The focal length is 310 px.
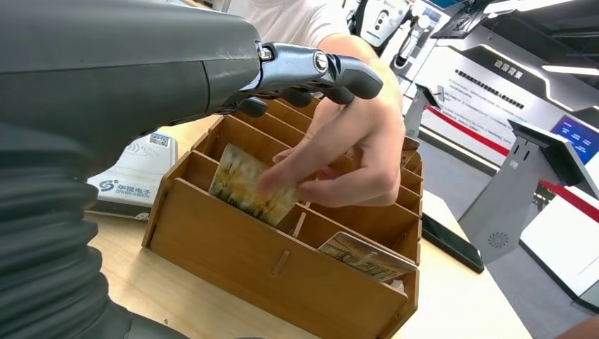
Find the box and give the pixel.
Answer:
[268,275]

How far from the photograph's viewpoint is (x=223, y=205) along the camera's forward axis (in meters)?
0.200

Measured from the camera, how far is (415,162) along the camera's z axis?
308 millimetres
